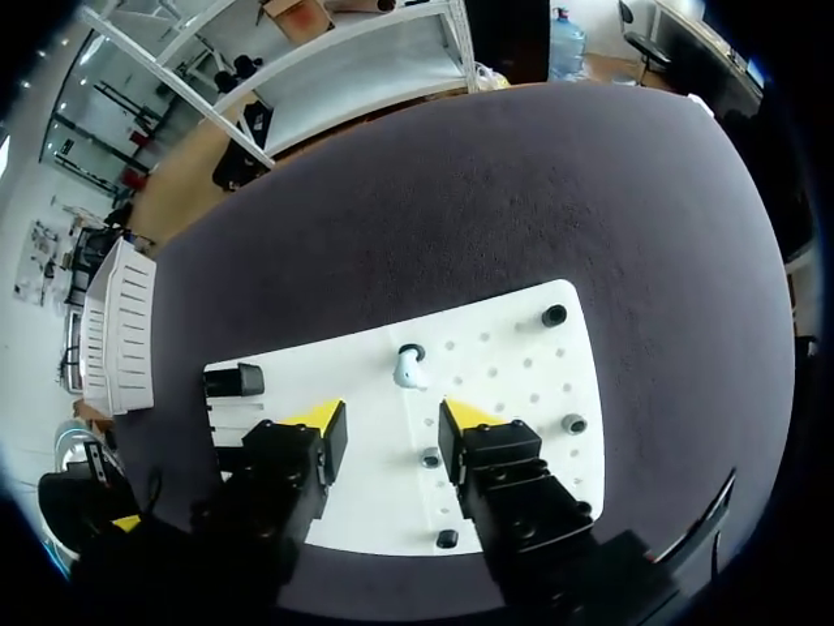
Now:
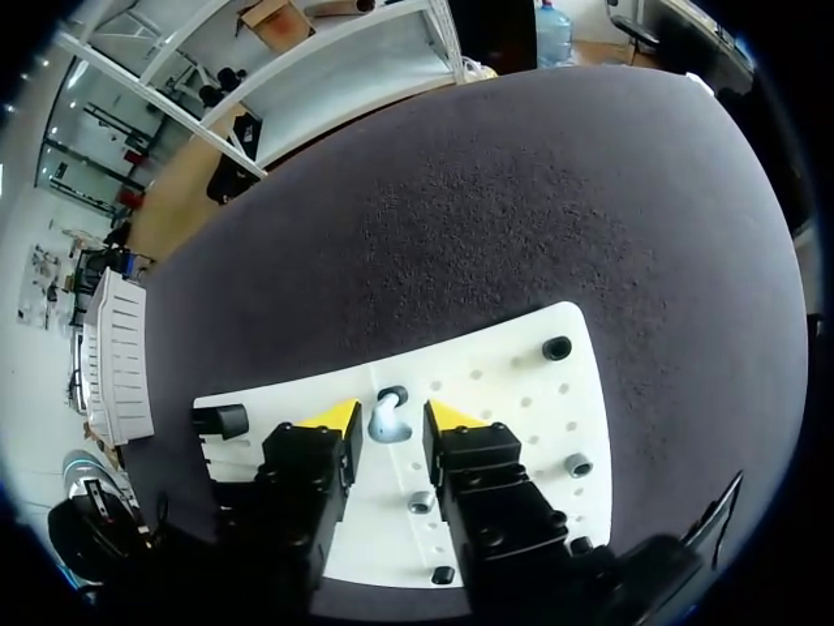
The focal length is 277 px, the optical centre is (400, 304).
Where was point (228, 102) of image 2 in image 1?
[242, 89]
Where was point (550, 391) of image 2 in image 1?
[548, 355]
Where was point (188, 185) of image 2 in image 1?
[194, 169]
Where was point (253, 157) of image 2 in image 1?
[262, 145]
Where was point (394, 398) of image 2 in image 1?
[414, 352]
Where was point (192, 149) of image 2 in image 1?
[200, 133]
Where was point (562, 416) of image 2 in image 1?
[559, 378]
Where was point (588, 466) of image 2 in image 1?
[582, 423]
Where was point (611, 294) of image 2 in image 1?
[601, 277]
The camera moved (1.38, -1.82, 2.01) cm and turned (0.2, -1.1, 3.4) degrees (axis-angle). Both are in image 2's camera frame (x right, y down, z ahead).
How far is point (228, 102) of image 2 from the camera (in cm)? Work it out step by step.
Same point in image 1: (242, 89)
Lens distortion: too large to triangulate
Depth by eye ≈ 74.7 cm
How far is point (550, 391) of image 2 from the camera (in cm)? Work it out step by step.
Same point in image 1: (548, 355)
Lens distortion: too large to triangulate
Depth by eye ≈ 11.3 cm
